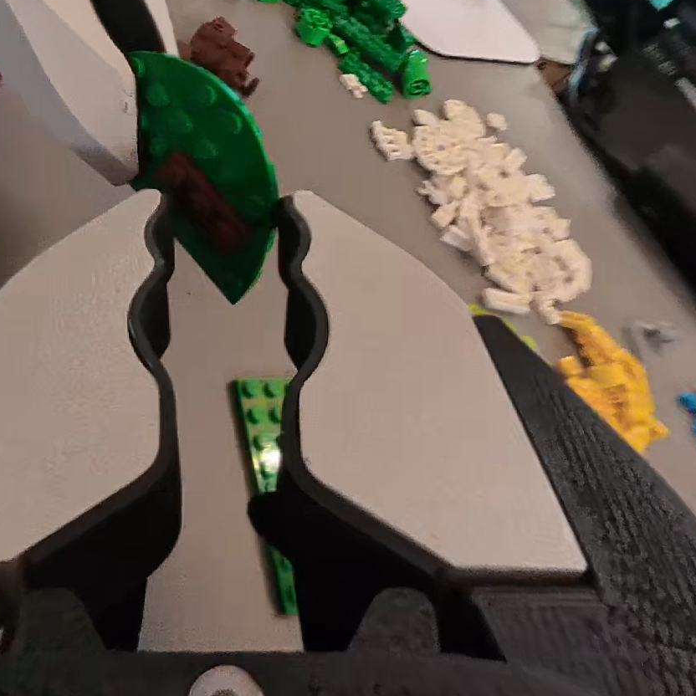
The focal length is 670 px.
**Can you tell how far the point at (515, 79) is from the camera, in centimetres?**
47.7 cm

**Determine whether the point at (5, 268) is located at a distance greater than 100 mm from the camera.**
yes

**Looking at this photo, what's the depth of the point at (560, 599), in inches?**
2.8 in

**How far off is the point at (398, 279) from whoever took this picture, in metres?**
0.104 m

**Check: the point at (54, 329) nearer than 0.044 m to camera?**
no

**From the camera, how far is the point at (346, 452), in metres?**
0.079 m

